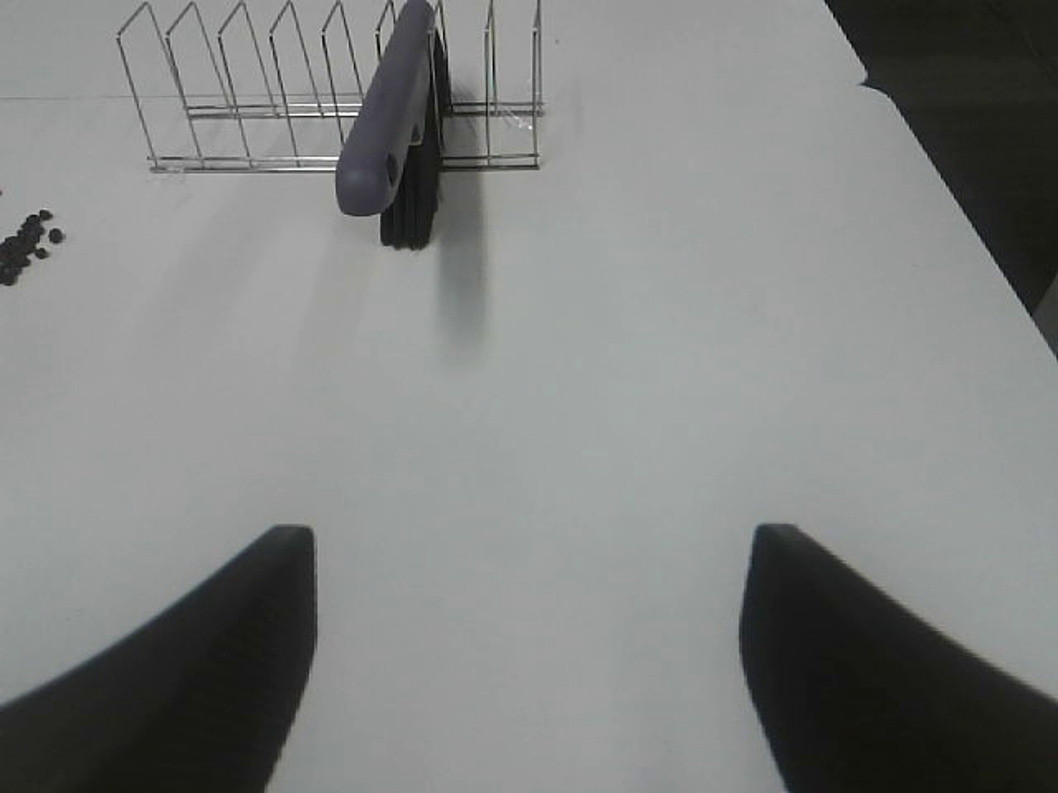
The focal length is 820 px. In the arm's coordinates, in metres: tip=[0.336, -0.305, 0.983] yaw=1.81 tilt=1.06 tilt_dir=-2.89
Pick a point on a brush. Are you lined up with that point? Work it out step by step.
Brush: at (397, 116)
Spot straight below the gripper: below the picture
Gap right in the picture ≈ -0.068 m
Gap up in the picture ≈ 0.340 m
Picture right, in the arm's axes = (cos(yaw), sin(yaw)) = (cos(1.81), sin(1.81)) = (-0.237, 0.972)
Picture up, in the arm's axes = (-sin(yaw), cos(yaw)) = (-0.972, -0.237)
Move = gap right * picture right + gap up * picture up = -0.068 * (-0.237, 0.972) + 0.340 * (-0.972, -0.237) = (-0.314, -0.147) m
Target = tip + move = (0.336, -0.305) + (-0.314, -0.147) = (0.022, -0.452) m
Distance to move = sqrt((-0.314)^2 + (-0.147)^2) = 0.347 m
Lined up (within 0.02 m)? 0.347 >= 0.02, so no
